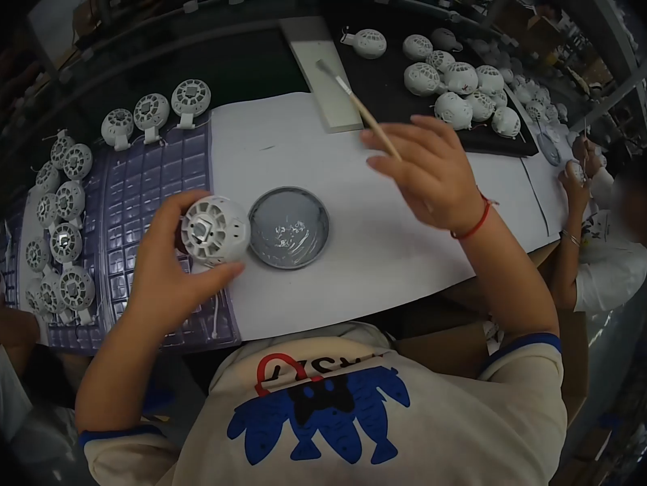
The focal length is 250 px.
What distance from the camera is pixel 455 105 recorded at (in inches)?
11.55

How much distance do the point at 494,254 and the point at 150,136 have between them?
0.495 meters

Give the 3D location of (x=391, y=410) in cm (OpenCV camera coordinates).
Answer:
(6.1, 15.5, 18.5)

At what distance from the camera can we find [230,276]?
0.659 feet

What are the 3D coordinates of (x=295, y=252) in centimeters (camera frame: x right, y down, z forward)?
(-3.4, 1.1, 29.5)

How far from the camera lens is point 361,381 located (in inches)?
8.50

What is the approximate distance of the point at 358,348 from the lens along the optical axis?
0.335 meters

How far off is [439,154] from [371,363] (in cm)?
22.3

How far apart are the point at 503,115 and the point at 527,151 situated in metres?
0.140

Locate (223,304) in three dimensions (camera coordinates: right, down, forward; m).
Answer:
(-0.119, 0.073, 0.272)

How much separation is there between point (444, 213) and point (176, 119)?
0.396 meters

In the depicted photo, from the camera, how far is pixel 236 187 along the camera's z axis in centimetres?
30.6

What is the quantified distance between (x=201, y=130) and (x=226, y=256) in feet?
0.819

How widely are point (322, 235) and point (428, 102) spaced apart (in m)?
0.300

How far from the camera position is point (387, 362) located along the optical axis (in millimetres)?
248

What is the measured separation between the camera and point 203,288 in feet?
0.589

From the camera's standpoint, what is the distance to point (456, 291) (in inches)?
14.13

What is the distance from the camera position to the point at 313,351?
331mm
